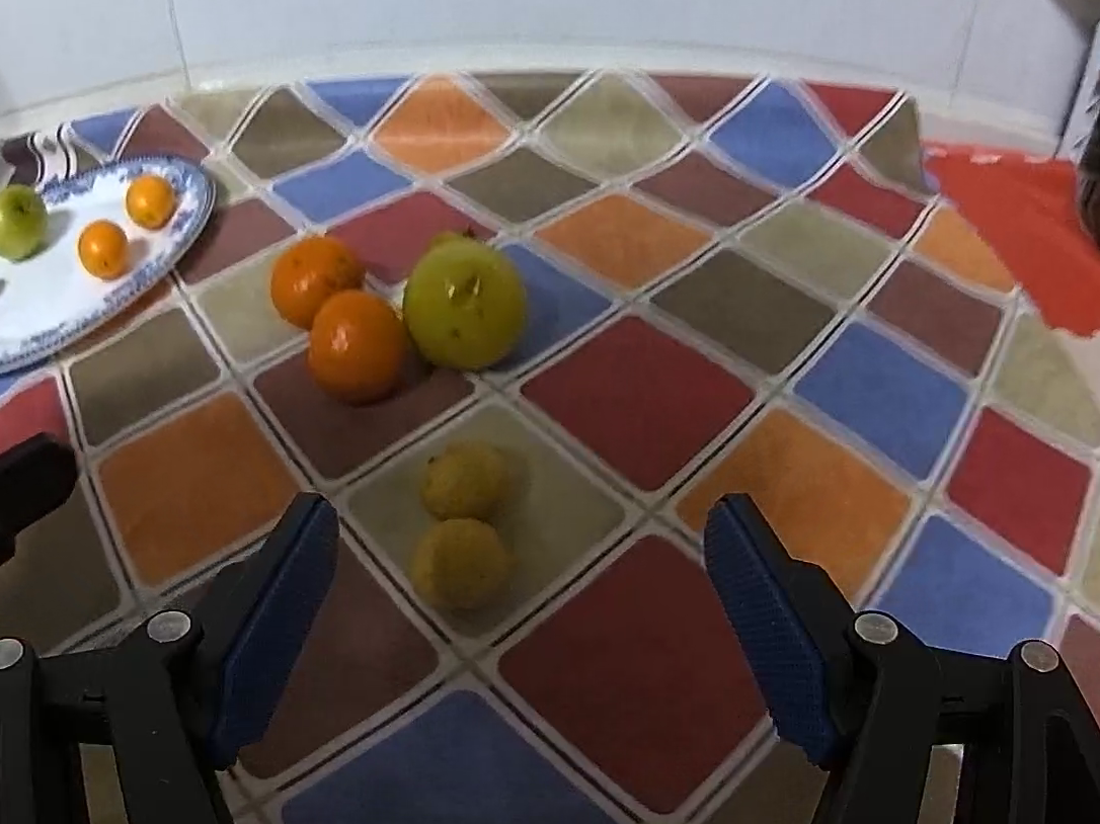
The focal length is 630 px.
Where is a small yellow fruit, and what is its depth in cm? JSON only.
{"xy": [459, 563], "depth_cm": 16.2}
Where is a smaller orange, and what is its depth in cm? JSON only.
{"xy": [104, 248], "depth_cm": 28.0}
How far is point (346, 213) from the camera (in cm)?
33.2
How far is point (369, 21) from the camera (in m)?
0.374
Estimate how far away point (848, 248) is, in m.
0.305
